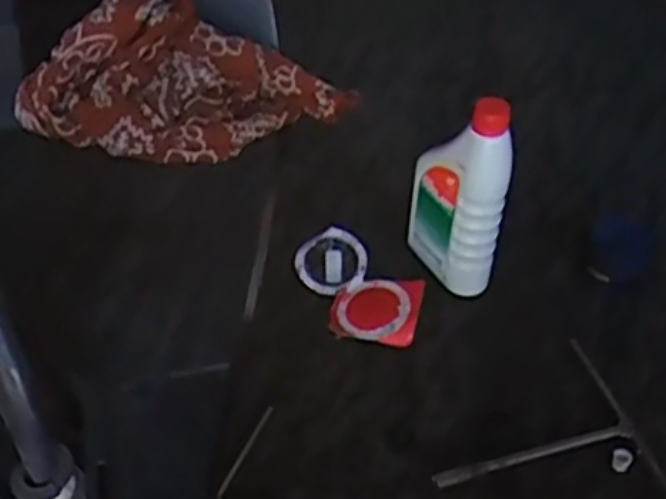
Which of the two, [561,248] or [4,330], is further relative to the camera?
[561,248]

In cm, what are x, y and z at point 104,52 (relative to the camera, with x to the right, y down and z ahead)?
(-13.3, -11.5, 48.9)

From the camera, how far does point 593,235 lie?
79.6 centimetres

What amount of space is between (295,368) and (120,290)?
1.208 feet

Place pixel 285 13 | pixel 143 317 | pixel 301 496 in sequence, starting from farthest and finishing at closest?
pixel 285 13, pixel 301 496, pixel 143 317

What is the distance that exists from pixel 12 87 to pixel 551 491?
473 mm

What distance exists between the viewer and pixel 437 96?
3.407 ft

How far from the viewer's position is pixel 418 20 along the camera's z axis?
3.348 feet

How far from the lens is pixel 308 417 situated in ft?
2.233

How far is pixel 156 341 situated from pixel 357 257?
485 millimetres

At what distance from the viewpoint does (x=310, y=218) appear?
86.2 cm

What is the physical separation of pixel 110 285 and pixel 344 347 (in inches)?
16.01

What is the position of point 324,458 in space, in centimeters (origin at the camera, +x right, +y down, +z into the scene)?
(-0.7, 16.4, 66.1)

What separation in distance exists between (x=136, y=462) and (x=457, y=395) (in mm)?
476

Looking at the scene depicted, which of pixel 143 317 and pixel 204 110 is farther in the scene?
pixel 204 110

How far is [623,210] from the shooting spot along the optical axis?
0.824 meters

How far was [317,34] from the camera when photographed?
46.15 inches

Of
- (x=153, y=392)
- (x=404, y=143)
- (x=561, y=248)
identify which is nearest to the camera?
(x=153, y=392)

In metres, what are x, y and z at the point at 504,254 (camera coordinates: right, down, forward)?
(0.161, 0.005, 0.790)

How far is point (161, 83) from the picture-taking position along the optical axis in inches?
19.68

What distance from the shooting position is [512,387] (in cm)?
70.9

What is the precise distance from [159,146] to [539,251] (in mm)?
435

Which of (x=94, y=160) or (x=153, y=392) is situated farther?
(x=94, y=160)
